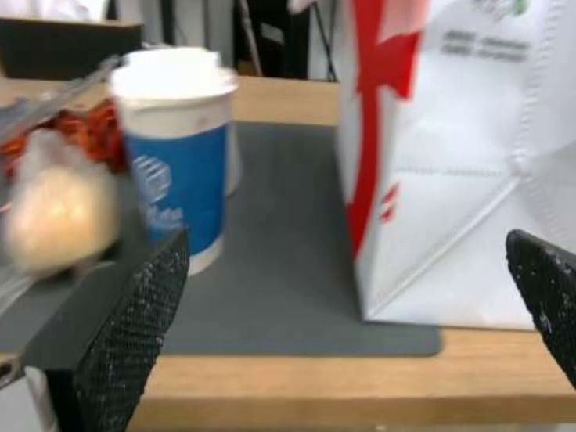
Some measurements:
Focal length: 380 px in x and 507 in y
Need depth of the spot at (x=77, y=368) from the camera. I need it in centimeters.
7.0 cm
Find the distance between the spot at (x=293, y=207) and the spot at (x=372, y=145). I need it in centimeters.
16.4 cm
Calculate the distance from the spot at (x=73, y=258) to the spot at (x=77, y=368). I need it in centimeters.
26.9 cm
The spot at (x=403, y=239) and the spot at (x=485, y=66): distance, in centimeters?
9.6 cm
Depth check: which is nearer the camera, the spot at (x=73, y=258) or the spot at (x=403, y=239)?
the spot at (x=403, y=239)
